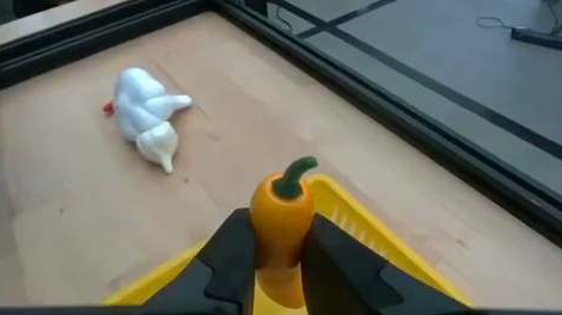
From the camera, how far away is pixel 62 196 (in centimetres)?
30.0

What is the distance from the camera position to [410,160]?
0.314 meters

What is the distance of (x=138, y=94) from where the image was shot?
31.8cm

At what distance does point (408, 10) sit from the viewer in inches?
88.43

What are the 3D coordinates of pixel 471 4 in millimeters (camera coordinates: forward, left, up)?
(2250, -1050, 853)

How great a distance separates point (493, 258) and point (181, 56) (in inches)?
14.22

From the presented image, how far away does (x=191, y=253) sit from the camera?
198 millimetres

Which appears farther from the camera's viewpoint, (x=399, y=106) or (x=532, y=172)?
(x=532, y=172)

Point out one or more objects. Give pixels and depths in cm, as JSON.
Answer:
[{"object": "small orange pepper", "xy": [279, 220], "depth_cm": 9.4}]

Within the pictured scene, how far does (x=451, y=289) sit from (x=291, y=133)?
0.193 metres

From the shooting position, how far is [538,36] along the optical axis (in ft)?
6.242

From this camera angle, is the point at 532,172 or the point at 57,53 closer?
the point at 57,53

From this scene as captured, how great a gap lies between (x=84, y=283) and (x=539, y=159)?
157.0cm

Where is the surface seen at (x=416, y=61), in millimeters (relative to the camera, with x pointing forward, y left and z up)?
(1887, -631, 453)

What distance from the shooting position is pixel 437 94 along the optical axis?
1.707m

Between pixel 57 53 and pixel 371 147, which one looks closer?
pixel 371 147

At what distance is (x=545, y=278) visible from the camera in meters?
0.244

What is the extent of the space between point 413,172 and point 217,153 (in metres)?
0.157
